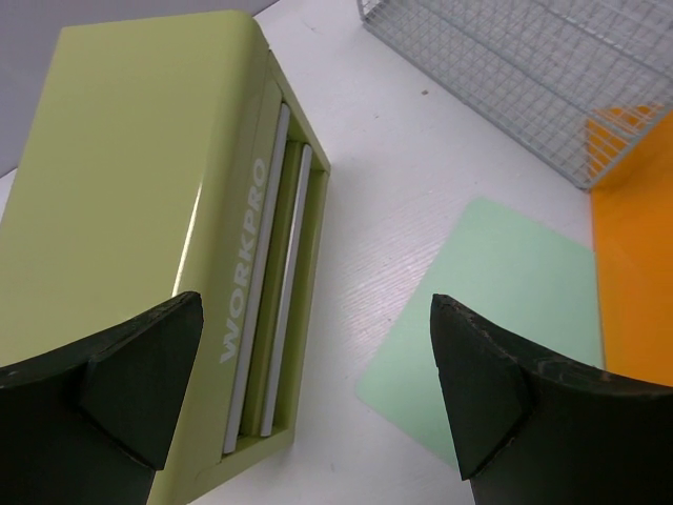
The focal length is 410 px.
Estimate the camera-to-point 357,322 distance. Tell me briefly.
From where the picture was taken, point 357,322 is about 38.8 cm away.
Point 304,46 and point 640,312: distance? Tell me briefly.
The direct distance between point 304,46 and point 640,312 works out to 43.1 cm.
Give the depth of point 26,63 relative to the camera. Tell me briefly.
Point 26,63 sits 43.6 cm from the camera.
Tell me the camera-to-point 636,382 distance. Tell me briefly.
The camera is separated from point 636,382 by 7.3 cm.
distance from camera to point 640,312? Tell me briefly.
Point 640,312 lies at roughly 33.0 cm from the camera.
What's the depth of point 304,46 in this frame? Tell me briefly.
Looking through the camera, point 304,46 is about 48.0 cm away.
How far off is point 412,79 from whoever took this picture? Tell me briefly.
Seen from the camera, point 412,79 lies at a depth of 43.8 cm.
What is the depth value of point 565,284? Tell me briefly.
The estimated depth of point 565,284 from the camera is 35.3 cm.
